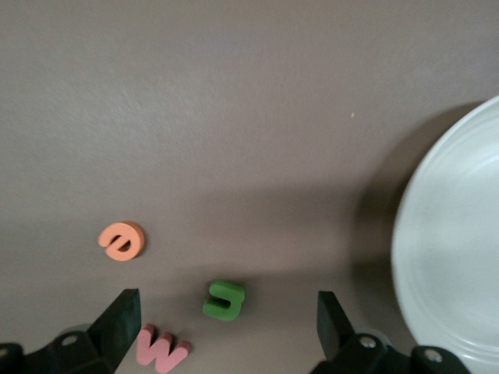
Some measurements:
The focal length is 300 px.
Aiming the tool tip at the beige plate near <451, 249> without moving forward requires 14.3 cm to the right and 1.5 cm up.
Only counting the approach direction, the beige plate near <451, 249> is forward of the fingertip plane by 3.3 cm.
